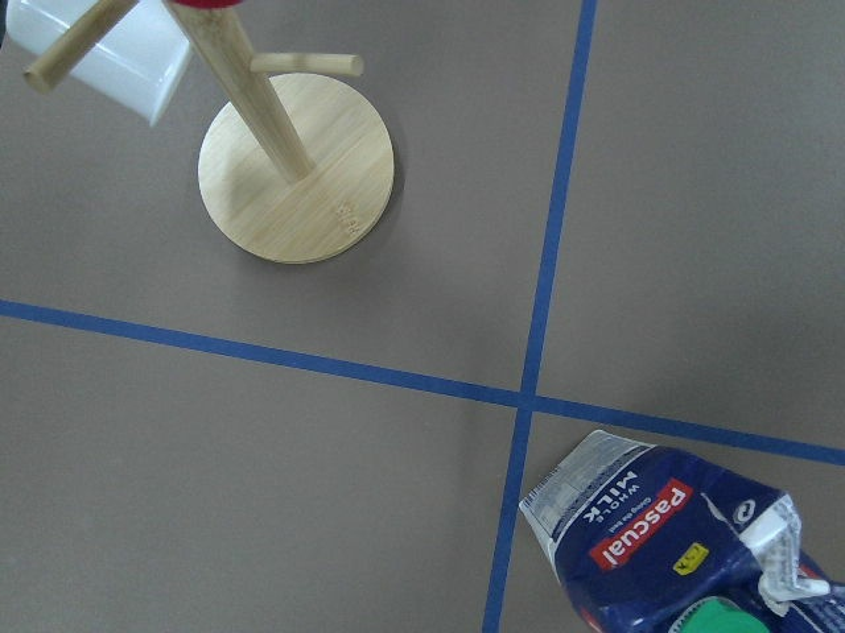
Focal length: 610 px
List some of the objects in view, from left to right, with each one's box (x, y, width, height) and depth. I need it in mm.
1. white plastic cup: [7, 0, 183, 127], 270 mm
2. wooden mug holder: [25, 0, 370, 264], 374 mm

